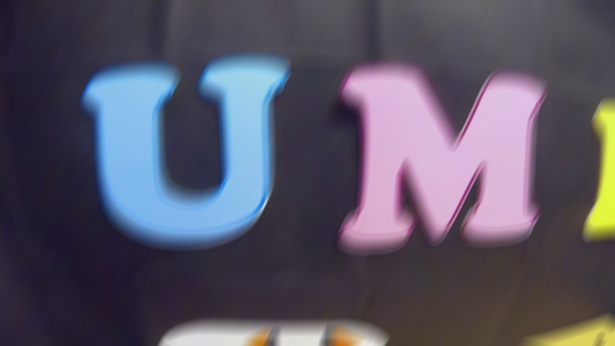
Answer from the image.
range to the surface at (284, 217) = 55.8 centimetres
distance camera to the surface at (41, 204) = 53.6 centimetres
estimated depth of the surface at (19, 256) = 53.4 centimetres
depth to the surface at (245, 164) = 53.4 centimetres
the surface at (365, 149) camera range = 54.4 centimetres
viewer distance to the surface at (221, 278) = 57.2 centimetres
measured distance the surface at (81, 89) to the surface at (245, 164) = 32.6 centimetres
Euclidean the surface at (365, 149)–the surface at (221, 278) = 34.4 centimetres
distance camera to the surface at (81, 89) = 50.4 centimetres
